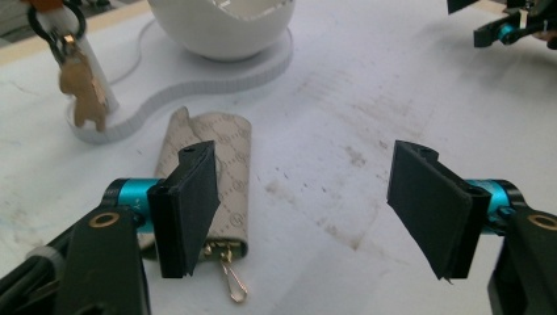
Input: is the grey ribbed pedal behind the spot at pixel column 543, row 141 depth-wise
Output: No grey ribbed pedal in view, so I can't say.
